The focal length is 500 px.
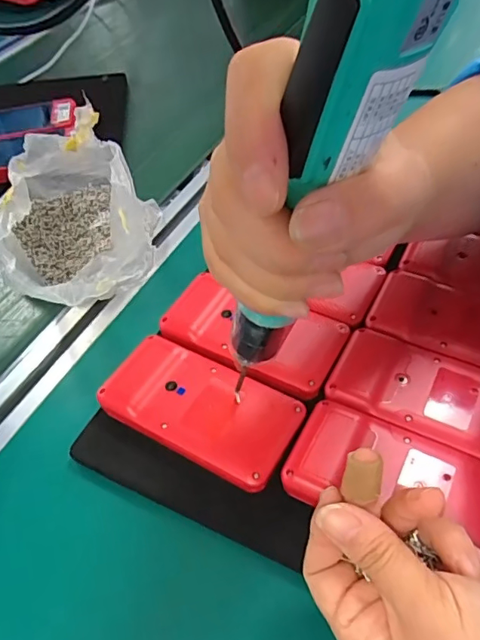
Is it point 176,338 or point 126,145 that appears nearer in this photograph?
point 176,338

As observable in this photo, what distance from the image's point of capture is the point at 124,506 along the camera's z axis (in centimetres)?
28.6

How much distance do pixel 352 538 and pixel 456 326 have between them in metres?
0.186

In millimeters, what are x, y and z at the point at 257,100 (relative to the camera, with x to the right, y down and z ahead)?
(5, -58, 141)

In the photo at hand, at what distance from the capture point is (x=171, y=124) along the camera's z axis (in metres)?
0.620

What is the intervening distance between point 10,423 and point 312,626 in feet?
0.758

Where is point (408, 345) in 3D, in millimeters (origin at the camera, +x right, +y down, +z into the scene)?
(108, 18, 322)

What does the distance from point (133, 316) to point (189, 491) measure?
152mm

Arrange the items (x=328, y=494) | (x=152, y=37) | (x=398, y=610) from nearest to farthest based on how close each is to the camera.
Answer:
(x=398, y=610)
(x=328, y=494)
(x=152, y=37)

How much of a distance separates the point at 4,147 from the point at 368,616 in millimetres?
545

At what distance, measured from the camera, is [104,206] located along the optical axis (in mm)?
435

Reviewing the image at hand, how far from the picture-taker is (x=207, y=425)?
290mm

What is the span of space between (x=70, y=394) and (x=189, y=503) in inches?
4.81

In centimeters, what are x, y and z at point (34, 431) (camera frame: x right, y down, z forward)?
(-13.7, 7.5, 32.4)

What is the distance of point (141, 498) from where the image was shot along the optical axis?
285 millimetres

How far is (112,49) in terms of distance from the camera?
777 mm

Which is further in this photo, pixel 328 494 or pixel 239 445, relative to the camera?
pixel 239 445

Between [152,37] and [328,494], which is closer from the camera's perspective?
[328,494]

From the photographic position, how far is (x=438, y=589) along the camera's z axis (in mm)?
175

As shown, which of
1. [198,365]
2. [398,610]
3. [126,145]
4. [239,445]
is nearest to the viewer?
[398,610]

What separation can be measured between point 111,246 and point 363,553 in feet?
0.968

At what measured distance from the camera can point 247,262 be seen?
0.577ft

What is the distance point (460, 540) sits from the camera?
0.658 ft
